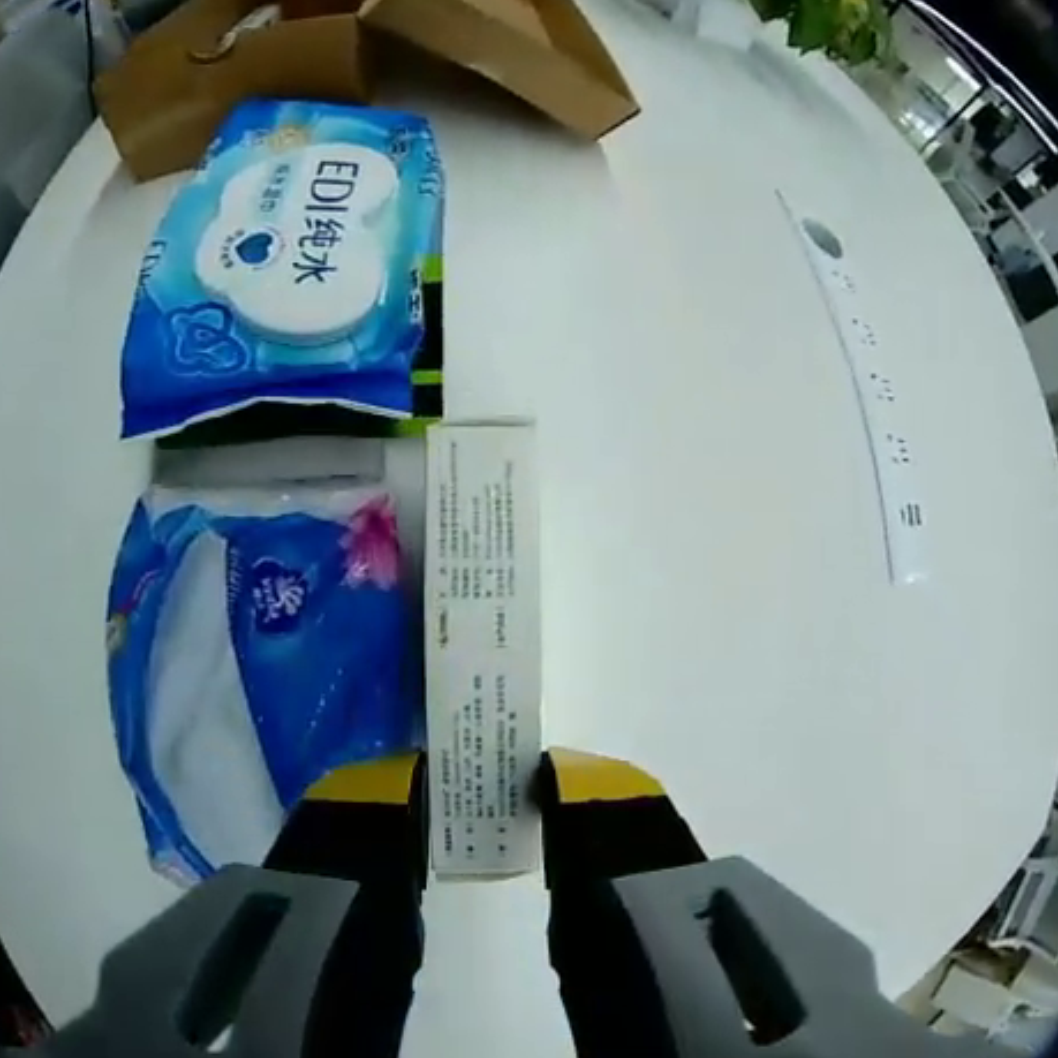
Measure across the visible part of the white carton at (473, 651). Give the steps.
True size ≈ 2.7 cm
Edges: (425, 651), (540, 651)
Apparent size = 540 - 425 = 115 px
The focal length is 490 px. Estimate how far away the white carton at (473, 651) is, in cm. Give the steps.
Distance = focal length × true size / apparent size = 490 × 2.7 / 115 = 11.5 cm
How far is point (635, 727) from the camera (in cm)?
17.5
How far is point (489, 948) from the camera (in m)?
0.153
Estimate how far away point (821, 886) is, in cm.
17.2
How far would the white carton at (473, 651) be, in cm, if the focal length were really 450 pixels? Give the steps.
Distance = focal length × true size / apparent size = 450 × 2.7 / 115 = 10.6 cm
